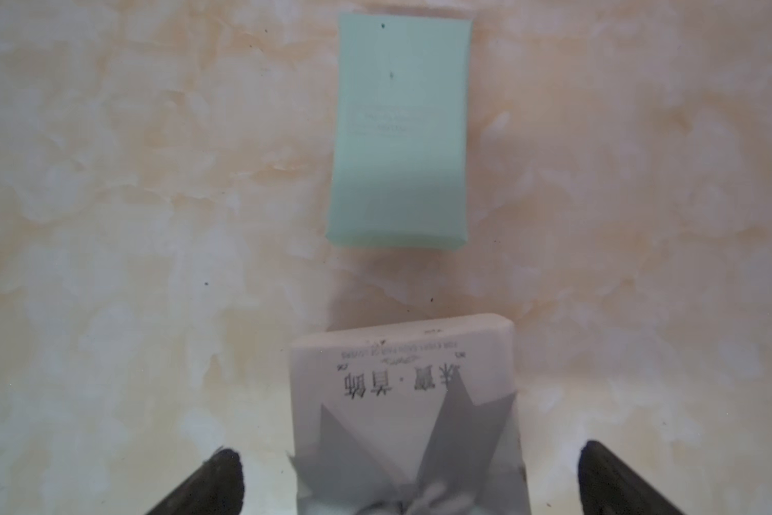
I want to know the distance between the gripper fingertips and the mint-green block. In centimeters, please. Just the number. 10.0
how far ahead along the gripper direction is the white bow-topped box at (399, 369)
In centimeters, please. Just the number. 2.1
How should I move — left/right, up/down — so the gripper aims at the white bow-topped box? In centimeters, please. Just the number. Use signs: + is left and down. 0.4, -1.4
